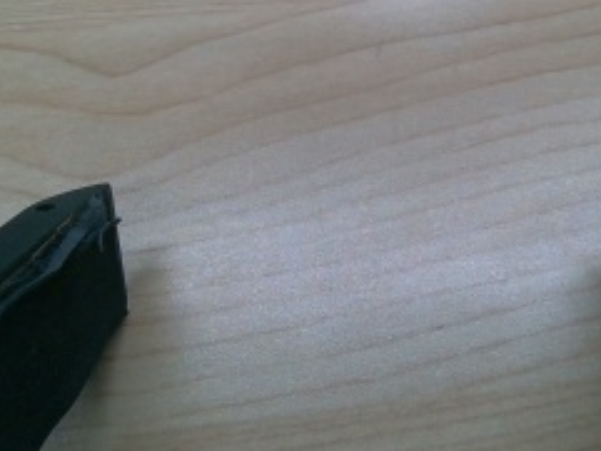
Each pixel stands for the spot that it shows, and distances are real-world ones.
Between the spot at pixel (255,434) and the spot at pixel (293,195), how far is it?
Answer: Roughly 2.3 inches.
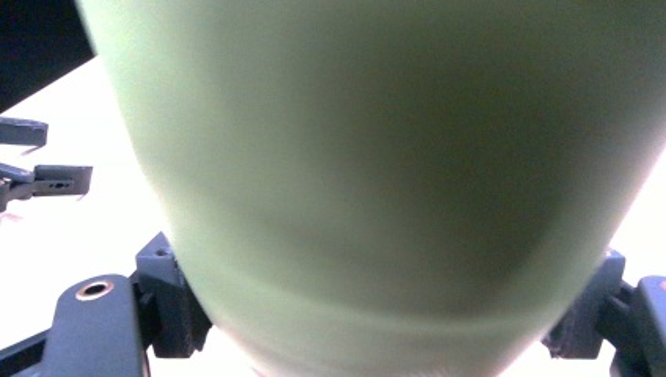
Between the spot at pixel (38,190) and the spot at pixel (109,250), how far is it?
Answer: Roughly 2.6 inches.
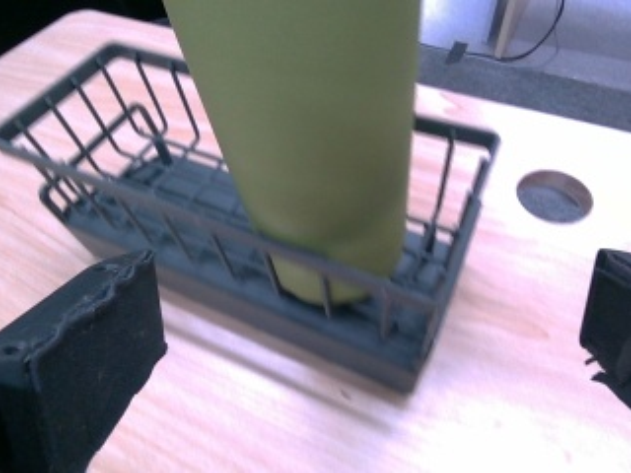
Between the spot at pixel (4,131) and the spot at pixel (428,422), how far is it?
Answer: Roughly 10.3 inches.
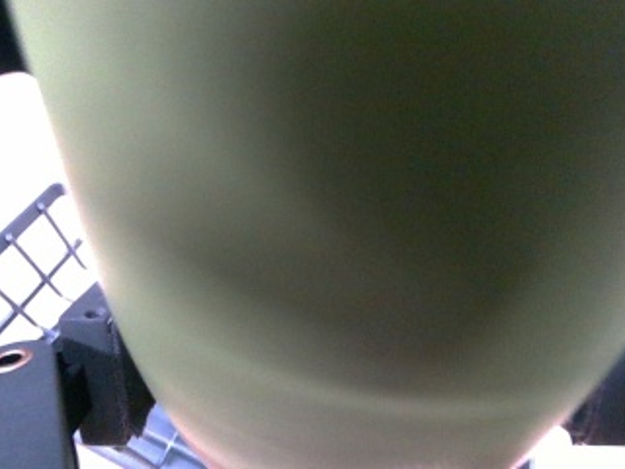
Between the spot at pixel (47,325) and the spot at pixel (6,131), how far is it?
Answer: Roughly 9.1 inches.
